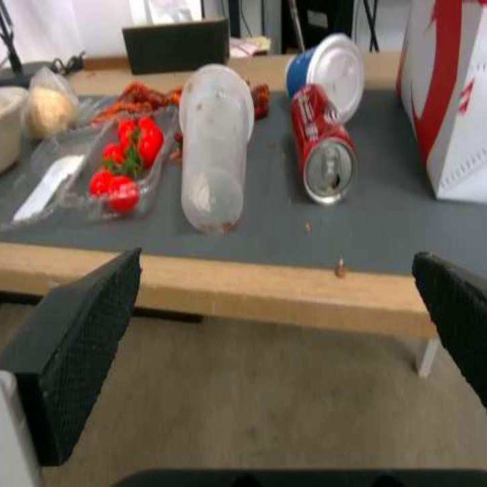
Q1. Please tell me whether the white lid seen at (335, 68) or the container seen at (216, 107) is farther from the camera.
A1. the white lid

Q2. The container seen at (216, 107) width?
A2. approx. 6.3 cm

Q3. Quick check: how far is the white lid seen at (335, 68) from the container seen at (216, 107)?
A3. approx. 19.5 cm

